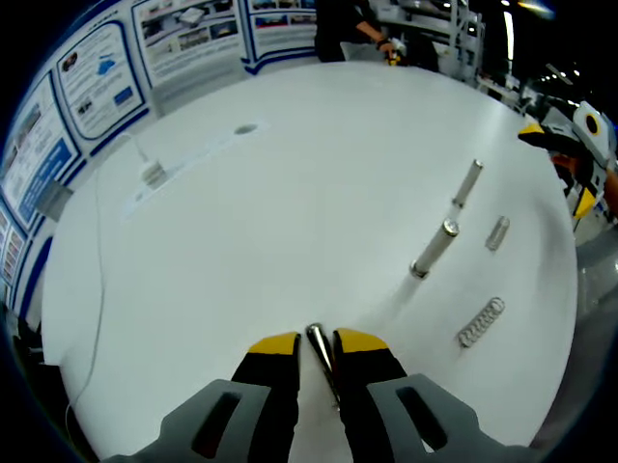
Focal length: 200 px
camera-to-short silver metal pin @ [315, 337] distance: 0.118 m.
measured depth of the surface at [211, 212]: 0.196 m.
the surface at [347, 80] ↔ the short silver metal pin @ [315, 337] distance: 0.679 m.
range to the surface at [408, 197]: 0.190 m.
